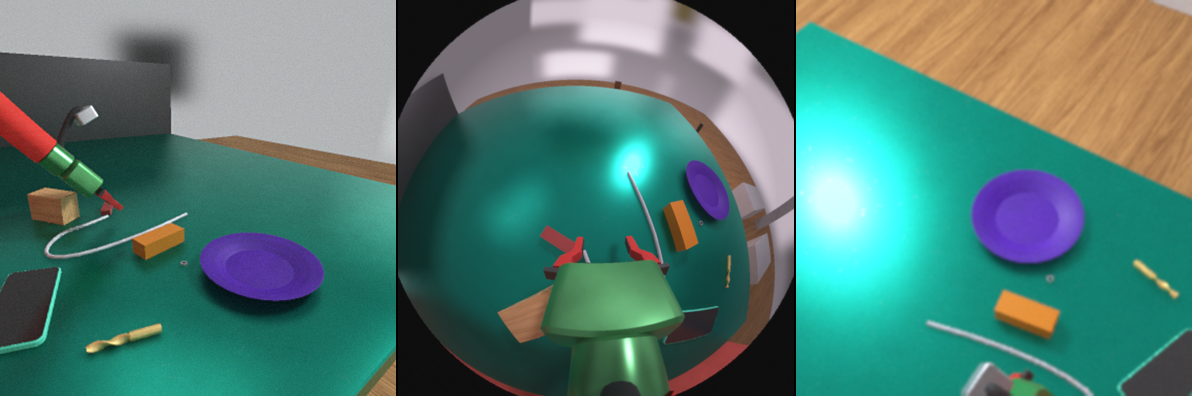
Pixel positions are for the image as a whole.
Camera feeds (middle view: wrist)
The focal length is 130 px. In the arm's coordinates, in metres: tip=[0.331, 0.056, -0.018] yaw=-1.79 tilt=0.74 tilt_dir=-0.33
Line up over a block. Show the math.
Block: pixel (557, 240)
Where the gripper would land if lowered straight down: (601, 244)
Gap right in the image ≈ -0.064 m
Gap up in the image ≈ 0.002 m
Image right, in the arm's axes = (cos(yaw), sin(yaw)) = (cos(-1.79), sin(-1.79)) = (-0.217, -0.976)
Image up, in the arm's axes = (-sin(yaw), cos(yaw)) = (0.976, -0.217)
Move = gap right × image right + gap up × image up = -0.064 × (-0.217, -0.976) + 0.002 × (0.976, -0.217) = (0.016, 0.062) m
Target = tip + move = (0.331, 0.056) + (0.016, 0.062) = (0.347, 0.118) m
Distance to move = √(0.016² + 0.062²) = 0.064 m
Lined up already (within 0.02 m)? 0.064 ≥ 0.02, so no
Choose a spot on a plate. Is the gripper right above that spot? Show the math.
Plate: pixel (708, 189)
Where the gripper would land if lowered straight down: (601, 244)
Gap right in the image ≈ 0.297 m
Gap up in the image ≈ 0.116 m
Image right, in the arm's axes = (cos(yaw), sin(yaw)) = (cos(-1.79), sin(-1.79)) = (-0.217, -0.976)
Image up, in the arm's axes = (-sin(yaw), cos(yaw)) = (0.976, -0.217)
Move = gap right × image right + gap up × image up = 0.297 × (-0.217, -0.976) + 0.116 × (0.976, -0.217) = (0.049, -0.315) m
Target = tip + move = (0.331, 0.056) + (0.049, -0.315) = (0.380, -0.259) m
Distance to move = √(0.049² + (-0.315)²) = 0.319 m
Lined up (within 0.02 m)? 0.319 ≥ 0.02, so no
